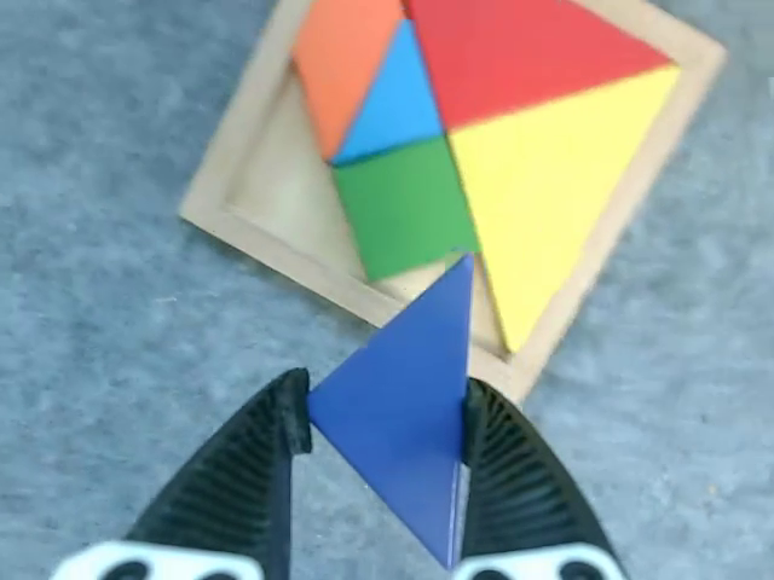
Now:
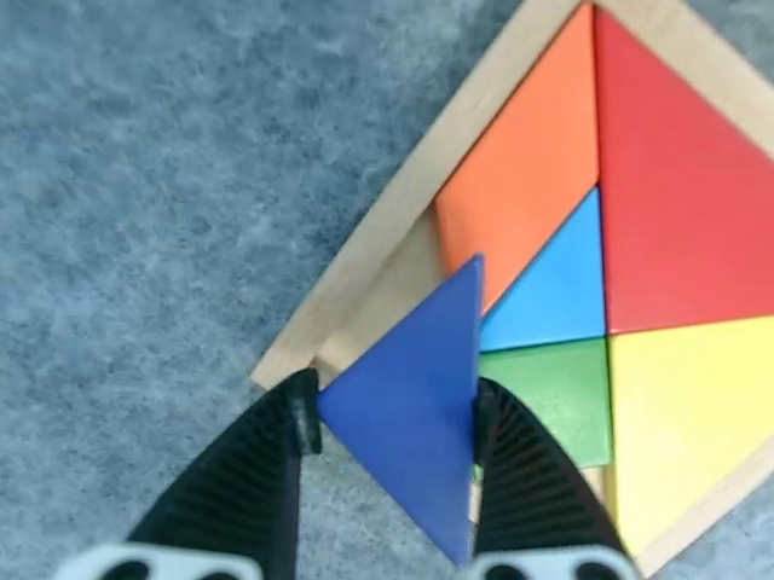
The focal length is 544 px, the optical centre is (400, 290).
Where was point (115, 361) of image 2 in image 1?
[77, 235]
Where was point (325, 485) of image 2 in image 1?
[256, 325]
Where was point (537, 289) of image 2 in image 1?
[382, 105]
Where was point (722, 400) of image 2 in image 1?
[549, 177]
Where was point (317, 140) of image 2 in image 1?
[210, 31]
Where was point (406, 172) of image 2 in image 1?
[270, 31]
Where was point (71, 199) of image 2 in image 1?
[41, 106]
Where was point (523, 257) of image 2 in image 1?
[365, 81]
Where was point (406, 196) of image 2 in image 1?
[273, 49]
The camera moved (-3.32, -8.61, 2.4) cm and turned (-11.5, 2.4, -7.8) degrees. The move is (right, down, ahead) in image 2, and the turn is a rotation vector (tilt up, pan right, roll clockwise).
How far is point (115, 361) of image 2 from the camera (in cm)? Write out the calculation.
Match in image 1: (77, 235)
Lens distortion: small
Without the rotation = (77, 235) rotated by (11.5, -2.4, 7.8) degrees = (47, 69)
Disparity in y = 69 − 361 = -292 px
Pixels from centre = 69 − 290 = -221 px
Depth = (focal length × move down − pixels from centre × move ahead) / disparity = (544 × (-8.61) − (-221) × 2.4) / (-292) = (-4683.84 − (-530.4)) / (-292) = -4153.44 / (-292) = 14.2 cm
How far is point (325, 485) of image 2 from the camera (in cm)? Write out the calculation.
Match in image 1: (256, 325)
Lens distortion: small
Without the rotation = (256, 325) rotated by (11.5, -2.4, 7.8) degrees = (234, 193)
Disparity in y = 193 − 485 = -292 px
Pixels from centre = 193 − 290 = -97 px
Depth = (focal length × move down − pixels from centre × move ahead) / disparity = (544 × (-8.61) − (-97) × 2.4) / (-292) = (-4683.84 − (-232.8)) / (-292) = -4451.04 / (-292) = 15.2 cm
